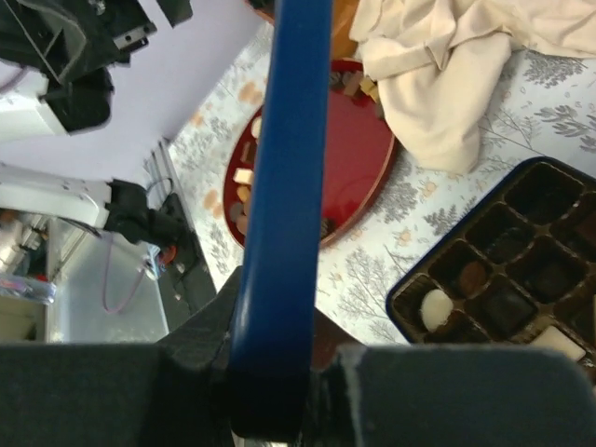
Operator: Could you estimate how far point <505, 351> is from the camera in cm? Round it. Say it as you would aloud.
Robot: Four centimetres
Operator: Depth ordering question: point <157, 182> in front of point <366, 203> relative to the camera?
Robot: No
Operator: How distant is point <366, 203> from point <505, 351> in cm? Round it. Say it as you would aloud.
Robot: Forty-four centimetres
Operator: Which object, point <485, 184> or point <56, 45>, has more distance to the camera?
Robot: Point <485, 184>
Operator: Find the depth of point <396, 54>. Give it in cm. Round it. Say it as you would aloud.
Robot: Forty-four centimetres
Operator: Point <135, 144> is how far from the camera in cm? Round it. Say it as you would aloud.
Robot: Ninety-one centimetres
